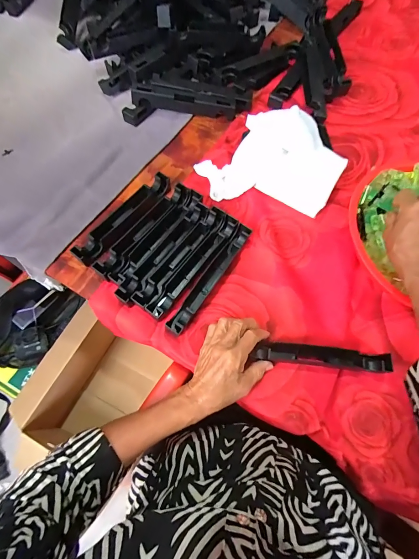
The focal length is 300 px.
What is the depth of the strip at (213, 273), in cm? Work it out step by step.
Edges: (248, 228), (170, 333)
True size ≈ 19.2 cm
Size in the image = √((248 - 170)² + (333 - 228)²) = 131 px
Depth = focal length × true size / size in the image = 300 × 19.2 / 131 = 44.0 cm
